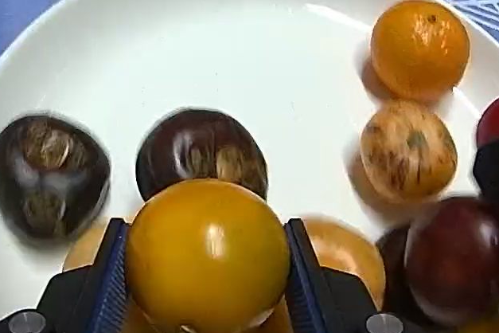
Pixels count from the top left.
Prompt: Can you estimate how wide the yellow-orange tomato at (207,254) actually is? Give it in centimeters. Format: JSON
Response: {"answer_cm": 3.5}

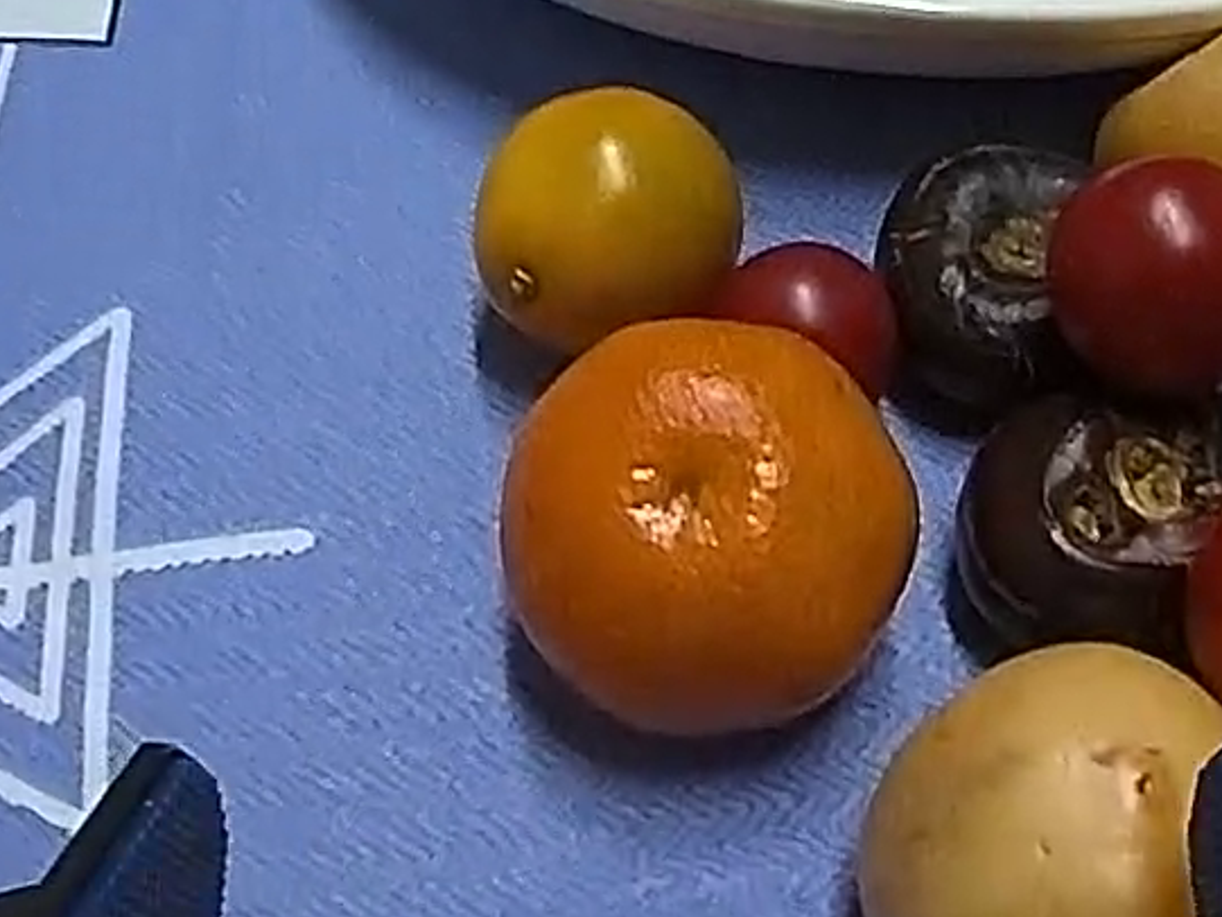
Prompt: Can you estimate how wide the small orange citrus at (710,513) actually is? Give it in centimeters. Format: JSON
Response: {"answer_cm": 4.6}

